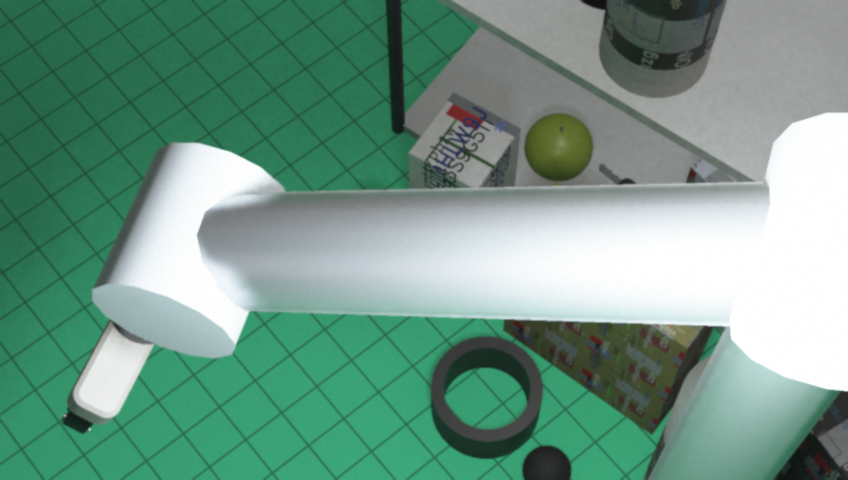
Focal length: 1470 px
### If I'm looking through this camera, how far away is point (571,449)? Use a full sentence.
The distance from the camera to point (571,449) is 1.31 m.

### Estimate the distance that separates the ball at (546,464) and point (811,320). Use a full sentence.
Measured point to point, the ball at (546,464) and point (811,320) are 0.72 m apart.

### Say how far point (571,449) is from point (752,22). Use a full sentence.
The Euclidean distance from point (571,449) to point (752,22) measures 0.40 m.

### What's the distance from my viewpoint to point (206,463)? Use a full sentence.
The range from the camera to point (206,463) is 1.31 m.

